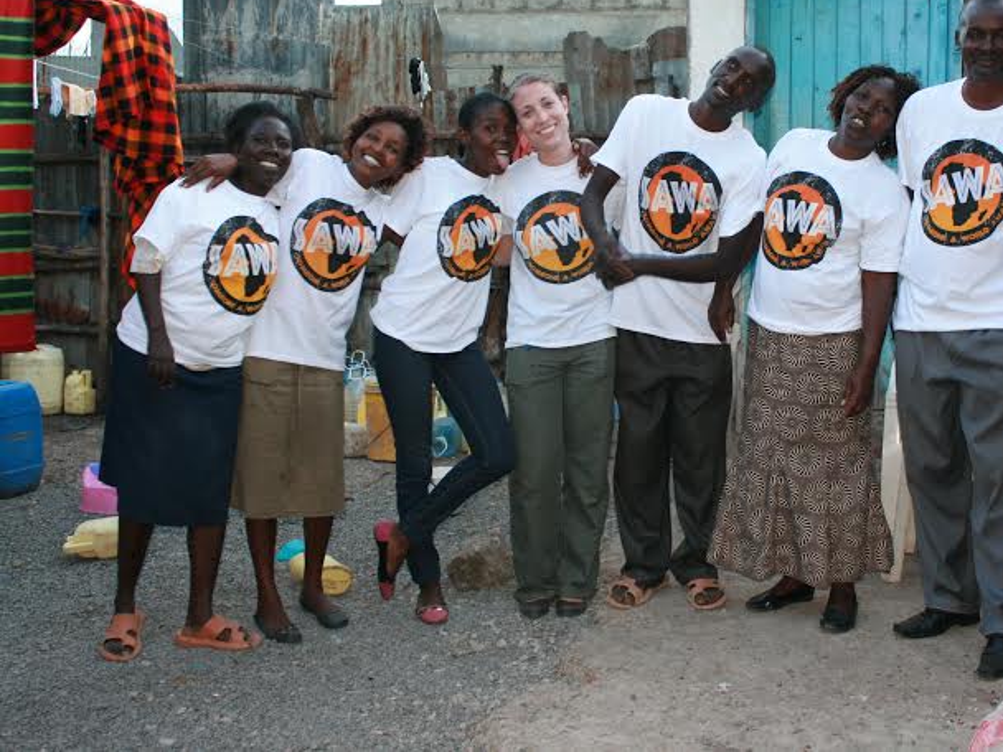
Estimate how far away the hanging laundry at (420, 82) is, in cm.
768.4
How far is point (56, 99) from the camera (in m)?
7.914
